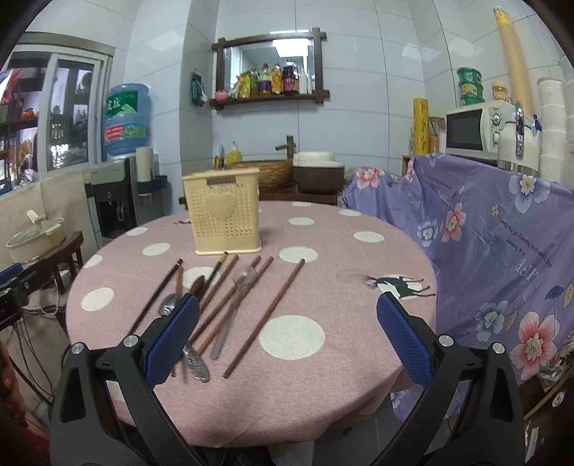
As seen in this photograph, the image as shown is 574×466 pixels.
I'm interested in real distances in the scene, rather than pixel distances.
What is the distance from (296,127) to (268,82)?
355mm

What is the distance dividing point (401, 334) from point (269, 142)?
1429 mm

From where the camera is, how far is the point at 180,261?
38.3 cm

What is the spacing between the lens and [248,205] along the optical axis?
39.3cm

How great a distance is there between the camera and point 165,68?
2.803ft

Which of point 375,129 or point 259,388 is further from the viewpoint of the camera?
point 375,129

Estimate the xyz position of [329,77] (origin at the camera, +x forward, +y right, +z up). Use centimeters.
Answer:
(115.6, 27.4, 99.9)

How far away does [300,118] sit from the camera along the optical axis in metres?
1.280

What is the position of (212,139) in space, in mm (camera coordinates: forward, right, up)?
(1371, -521, 638)

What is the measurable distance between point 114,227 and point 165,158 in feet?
1.589

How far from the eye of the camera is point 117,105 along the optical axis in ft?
2.356

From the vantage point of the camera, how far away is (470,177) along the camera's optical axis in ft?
1.950

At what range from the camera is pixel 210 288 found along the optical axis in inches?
12.25

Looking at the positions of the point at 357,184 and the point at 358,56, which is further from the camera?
the point at 358,56

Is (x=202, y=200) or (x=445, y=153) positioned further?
(x=445, y=153)

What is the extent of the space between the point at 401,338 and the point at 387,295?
0.025 metres

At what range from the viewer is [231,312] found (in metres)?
0.259
